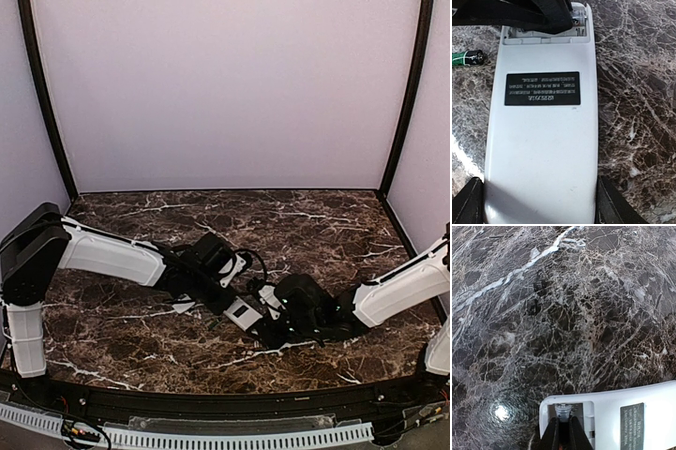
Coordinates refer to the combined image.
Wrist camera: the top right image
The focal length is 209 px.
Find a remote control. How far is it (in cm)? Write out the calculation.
Pixel: (540, 137)
Edge pixels: (489, 115), (598, 115)
Apparent size = 598 - 489 = 109 px
Actual size ~ 5.2 cm
Depth = focal length * actual size / apparent size = 209 * 5.2 / 109 = 10.0 cm
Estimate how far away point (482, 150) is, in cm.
11.5
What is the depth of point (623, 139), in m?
0.10
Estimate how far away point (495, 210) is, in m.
0.08
